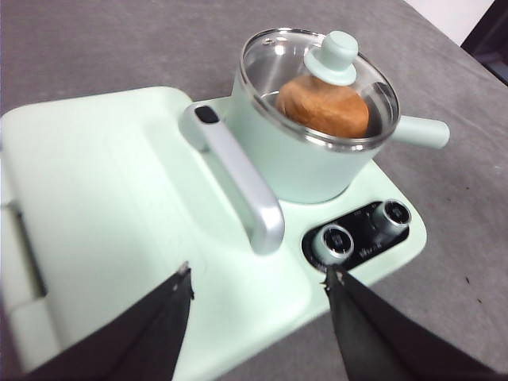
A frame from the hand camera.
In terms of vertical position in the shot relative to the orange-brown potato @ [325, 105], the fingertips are further down.
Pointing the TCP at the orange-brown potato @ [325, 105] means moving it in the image up.
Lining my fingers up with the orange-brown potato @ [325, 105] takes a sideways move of 58 mm right.
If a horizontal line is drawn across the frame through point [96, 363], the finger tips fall above it.
